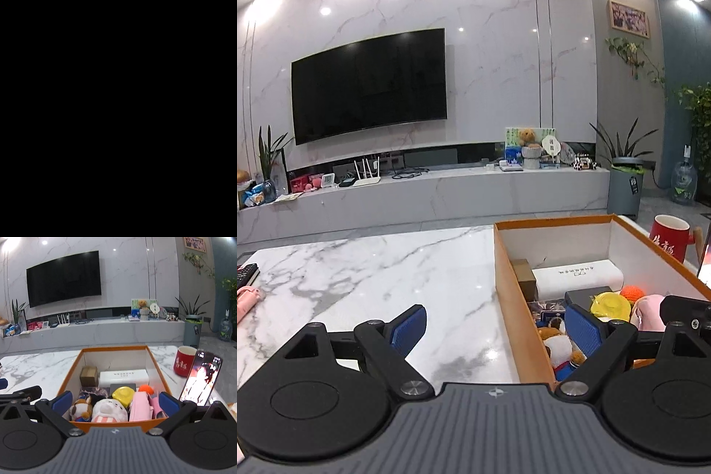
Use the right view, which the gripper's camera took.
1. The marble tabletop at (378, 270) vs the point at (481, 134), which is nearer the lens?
The marble tabletop at (378, 270) is closest.
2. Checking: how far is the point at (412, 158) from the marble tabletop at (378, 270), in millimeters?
Roughly 1591 millimeters.
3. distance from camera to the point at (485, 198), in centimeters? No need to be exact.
The camera is 186 centimeters from the point at (485, 198).
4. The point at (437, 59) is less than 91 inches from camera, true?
Yes.
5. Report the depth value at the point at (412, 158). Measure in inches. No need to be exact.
About 77 inches from the camera.
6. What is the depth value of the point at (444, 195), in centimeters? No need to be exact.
The point at (444, 195) sits about 184 centimeters away.
